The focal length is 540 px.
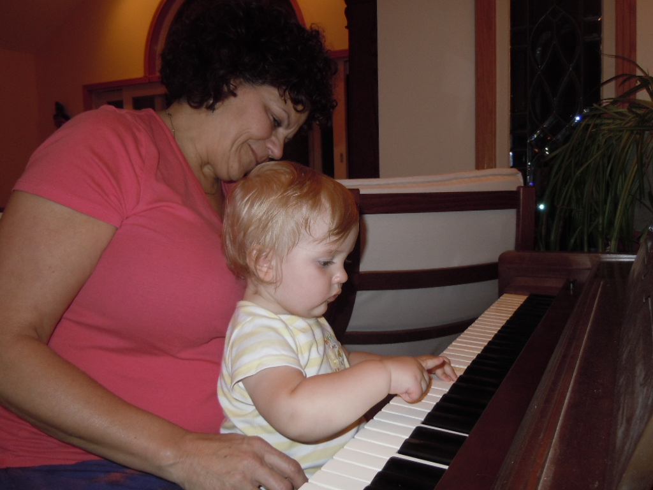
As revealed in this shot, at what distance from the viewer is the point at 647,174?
2.09 meters

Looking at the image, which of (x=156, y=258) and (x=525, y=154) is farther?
(x=525, y=154)

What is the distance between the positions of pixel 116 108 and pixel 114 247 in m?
0.33

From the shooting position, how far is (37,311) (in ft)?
2.67

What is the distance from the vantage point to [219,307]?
40.4 inches

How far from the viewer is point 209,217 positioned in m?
1.09

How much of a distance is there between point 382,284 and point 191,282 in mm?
909

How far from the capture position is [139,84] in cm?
671

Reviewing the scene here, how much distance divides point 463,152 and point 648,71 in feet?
3.96

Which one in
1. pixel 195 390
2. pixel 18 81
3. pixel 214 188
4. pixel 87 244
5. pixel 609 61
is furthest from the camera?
pixel 18 81

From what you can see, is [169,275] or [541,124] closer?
[169,275]

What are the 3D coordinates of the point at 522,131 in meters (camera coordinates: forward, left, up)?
(3.79, -1.37, 0.79)

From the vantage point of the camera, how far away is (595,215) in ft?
7.74

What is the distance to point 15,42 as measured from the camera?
7.11 metres

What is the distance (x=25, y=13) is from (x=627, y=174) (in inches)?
282

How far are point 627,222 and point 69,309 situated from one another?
2.06 metres

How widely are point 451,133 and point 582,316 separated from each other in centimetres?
316

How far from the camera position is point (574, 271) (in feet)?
5.05

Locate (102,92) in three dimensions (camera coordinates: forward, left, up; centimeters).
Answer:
(709, 292, 198)

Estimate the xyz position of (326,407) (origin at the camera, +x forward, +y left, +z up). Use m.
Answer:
(0.75, 0.00, -0.22)

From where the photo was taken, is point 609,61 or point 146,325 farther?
point 609,61

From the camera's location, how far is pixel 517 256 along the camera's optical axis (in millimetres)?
1617

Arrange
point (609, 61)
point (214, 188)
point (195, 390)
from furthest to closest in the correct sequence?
point (609, 61) > point (214, 188) > point (195, 390)
